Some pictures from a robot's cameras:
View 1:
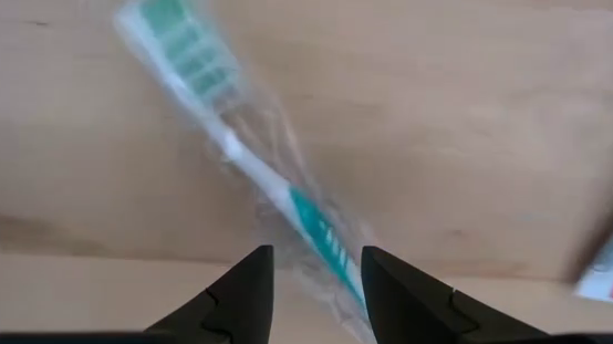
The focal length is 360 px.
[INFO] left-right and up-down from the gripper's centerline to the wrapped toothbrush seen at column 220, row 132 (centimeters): left by 3, up by 4
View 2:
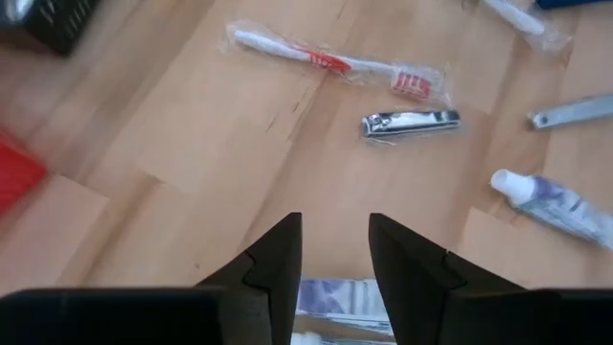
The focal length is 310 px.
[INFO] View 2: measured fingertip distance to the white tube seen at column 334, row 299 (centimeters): 9
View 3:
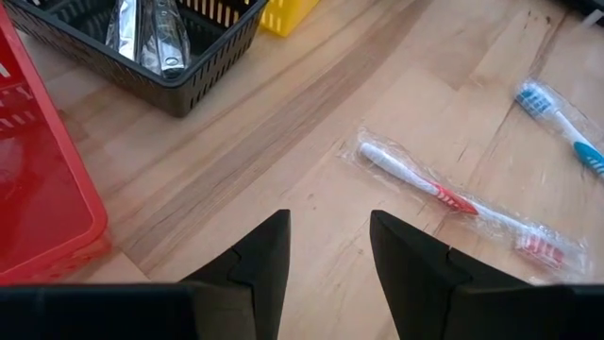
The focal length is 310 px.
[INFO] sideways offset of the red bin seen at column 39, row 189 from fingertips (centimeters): left by 15
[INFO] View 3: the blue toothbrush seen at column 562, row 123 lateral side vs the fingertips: right
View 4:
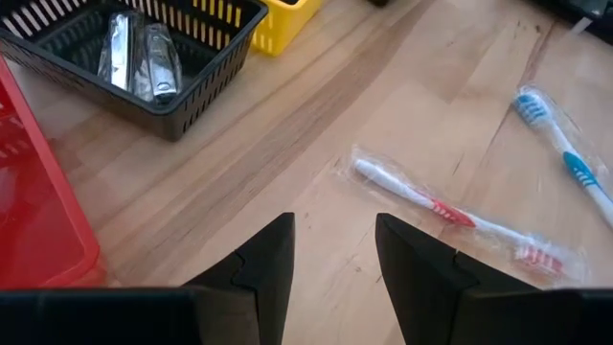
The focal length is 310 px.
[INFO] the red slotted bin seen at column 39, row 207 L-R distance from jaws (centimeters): left by 16
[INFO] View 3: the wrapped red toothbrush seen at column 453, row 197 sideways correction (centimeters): right by 9
